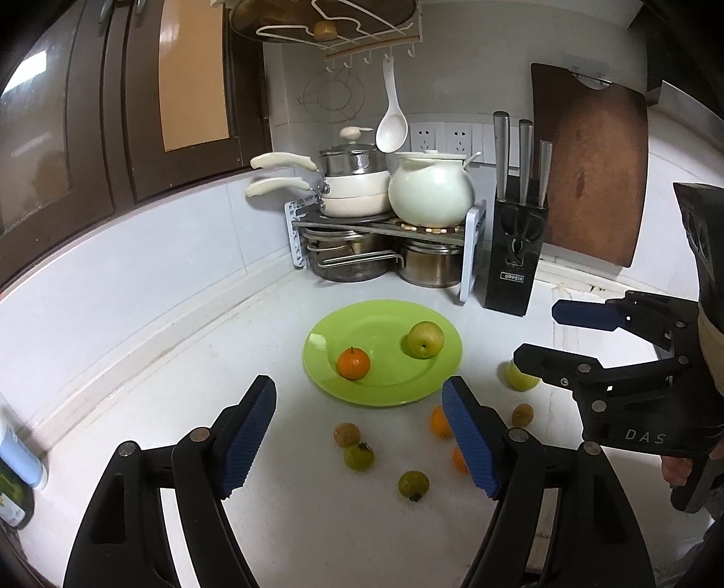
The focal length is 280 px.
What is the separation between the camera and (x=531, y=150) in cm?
27.3

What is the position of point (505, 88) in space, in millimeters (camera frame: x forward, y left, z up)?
(375, -299, 445)

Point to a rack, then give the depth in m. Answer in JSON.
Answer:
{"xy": [471, 253], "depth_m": 0.411}

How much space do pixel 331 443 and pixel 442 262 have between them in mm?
377

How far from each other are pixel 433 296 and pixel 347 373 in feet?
0.859

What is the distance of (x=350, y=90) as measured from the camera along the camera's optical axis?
1.600 feet

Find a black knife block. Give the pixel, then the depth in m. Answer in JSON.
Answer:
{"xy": [514, 272], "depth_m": 0.413}

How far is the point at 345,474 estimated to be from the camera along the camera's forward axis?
0.242 meters

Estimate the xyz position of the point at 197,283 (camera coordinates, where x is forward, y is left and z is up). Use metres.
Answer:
(0.467, 0.310, 0.045)

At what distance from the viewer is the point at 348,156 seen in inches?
19.09

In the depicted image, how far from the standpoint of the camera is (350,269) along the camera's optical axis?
568 millimetres

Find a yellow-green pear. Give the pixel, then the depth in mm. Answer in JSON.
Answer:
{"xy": [426, 339], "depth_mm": 349}

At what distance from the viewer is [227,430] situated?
75mm

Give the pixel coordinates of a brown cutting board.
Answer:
(588, 168)

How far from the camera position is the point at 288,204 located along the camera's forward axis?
0.563m

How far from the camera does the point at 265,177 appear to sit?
529 mm

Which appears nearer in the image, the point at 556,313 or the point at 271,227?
the point at 556,313

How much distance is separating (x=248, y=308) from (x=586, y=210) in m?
0.719

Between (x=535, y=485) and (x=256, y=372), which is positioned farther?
(x=256, y=372)

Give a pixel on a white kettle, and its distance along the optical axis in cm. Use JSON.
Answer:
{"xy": [430, 190], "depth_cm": 40.3}

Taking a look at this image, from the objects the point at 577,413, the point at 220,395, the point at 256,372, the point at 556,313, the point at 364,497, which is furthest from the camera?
the point at 256,372

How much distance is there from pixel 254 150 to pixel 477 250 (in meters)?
0.548

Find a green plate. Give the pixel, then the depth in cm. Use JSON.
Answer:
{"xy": [385, 394], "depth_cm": 31.2}
